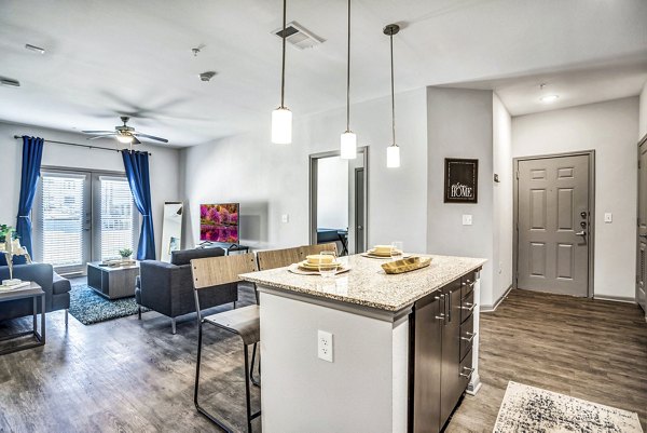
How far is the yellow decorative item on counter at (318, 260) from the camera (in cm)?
191.2
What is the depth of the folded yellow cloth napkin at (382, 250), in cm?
260.5
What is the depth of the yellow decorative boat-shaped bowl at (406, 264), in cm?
199.0
